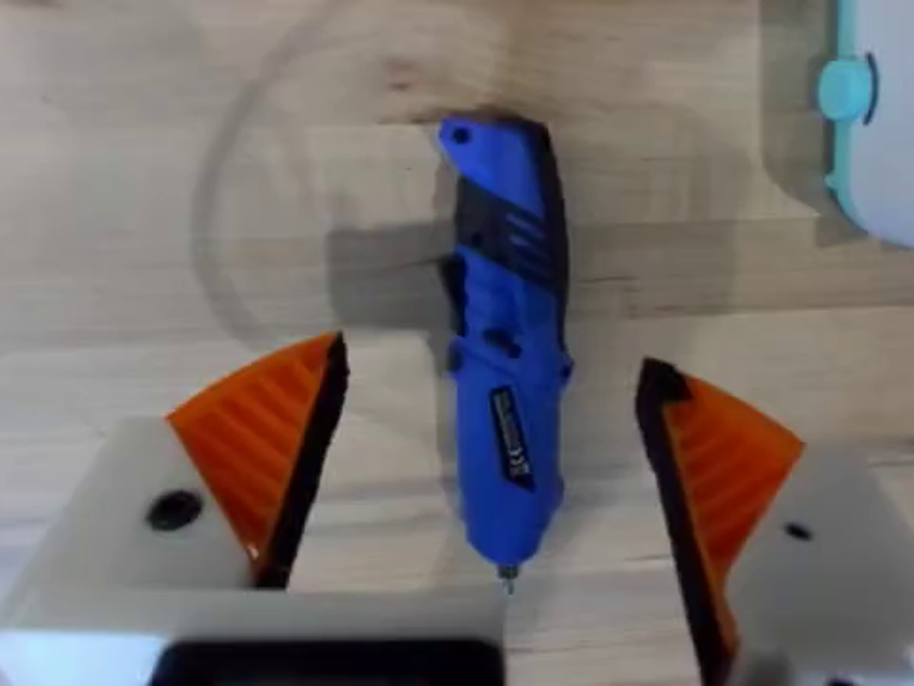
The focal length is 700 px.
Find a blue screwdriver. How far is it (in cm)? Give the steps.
Location: (507, 265)
Edges: (451, 355), (567, 351)
Size in pixels = √((567 - 451)² + (355 - 351)²) = 116 px
Physical size ≈ 4.9 cm
Depth = focal length · physical size / size in pixels = 700 · 4.9 / 116 = 29.6 cm
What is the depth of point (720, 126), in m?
0.31
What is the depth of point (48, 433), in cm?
31.7
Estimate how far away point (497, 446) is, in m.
0.30
